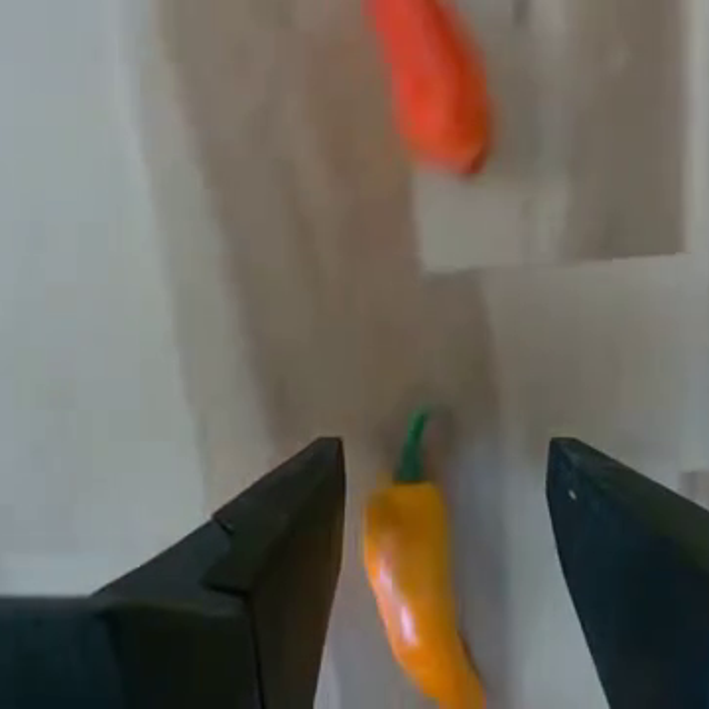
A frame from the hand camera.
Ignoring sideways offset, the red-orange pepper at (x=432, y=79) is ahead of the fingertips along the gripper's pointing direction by 0.9 centimetres.
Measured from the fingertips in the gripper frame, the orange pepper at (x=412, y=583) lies 0.7 centimetres to the left, 1.9 centimetres down and 0.6 centimetres back.
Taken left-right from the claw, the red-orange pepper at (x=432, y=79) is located 0.5 centimetres to the left.
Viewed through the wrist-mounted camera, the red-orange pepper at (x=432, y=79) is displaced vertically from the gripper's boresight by 6.2 centimetres up.
